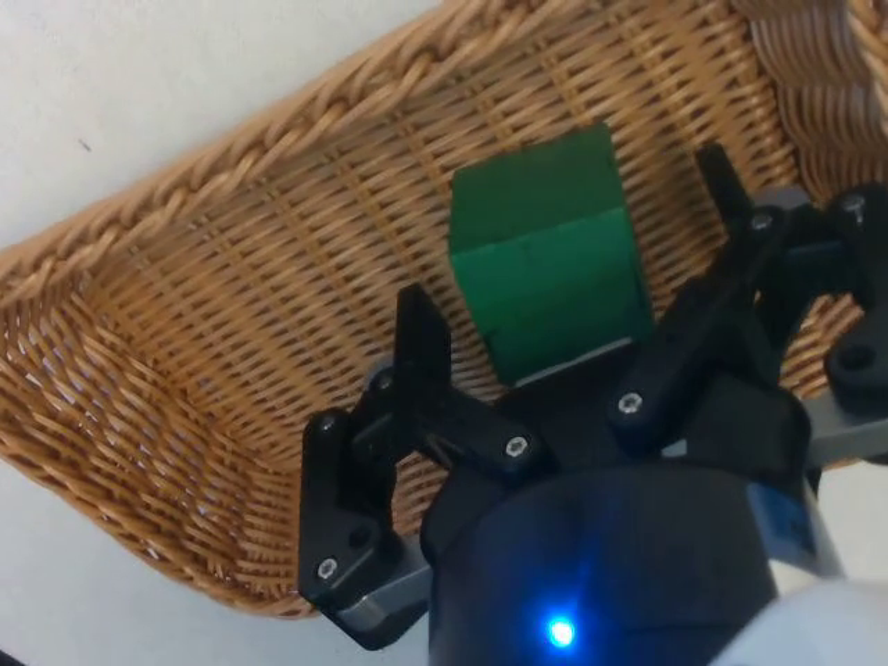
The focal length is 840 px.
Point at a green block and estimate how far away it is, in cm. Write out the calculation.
Pixel: (548, 265)
Edge pixels: (459, 286), (631, 230)
Apparent size = √((631 - 459)² + (286 - 230)²) = 181 px
Real size ≈ 4.9 cm
Distance from the camera = focal length · real size / apparent size = 840 · 4.9 / 181 = 22.7 cm
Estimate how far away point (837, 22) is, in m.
0.202
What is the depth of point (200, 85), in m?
0.271
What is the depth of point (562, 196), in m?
0.230
